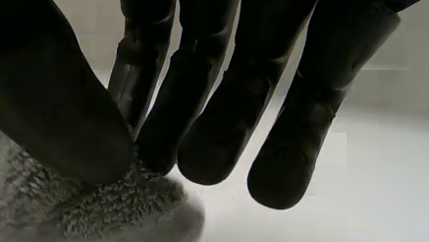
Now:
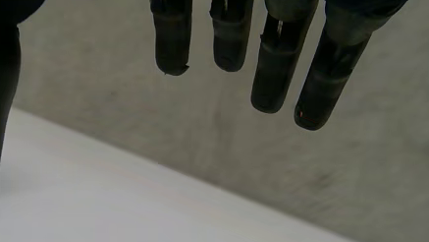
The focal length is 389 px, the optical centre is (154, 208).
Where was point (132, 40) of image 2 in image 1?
out of view
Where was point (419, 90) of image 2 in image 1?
out of view
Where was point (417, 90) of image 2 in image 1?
out of view
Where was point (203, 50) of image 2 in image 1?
out of view
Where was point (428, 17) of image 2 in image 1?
out of view
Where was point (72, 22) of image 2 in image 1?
out of view
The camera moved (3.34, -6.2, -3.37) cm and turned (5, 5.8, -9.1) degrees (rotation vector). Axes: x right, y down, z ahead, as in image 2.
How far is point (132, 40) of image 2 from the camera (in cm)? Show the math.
In image 1: out of view, so can't triangulate
Depth by eye ≈ 71.4 cm
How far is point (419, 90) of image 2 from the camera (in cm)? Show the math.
In image 1: out of view, so can't triangulate
Depth by eye ≈ 51.0 cm
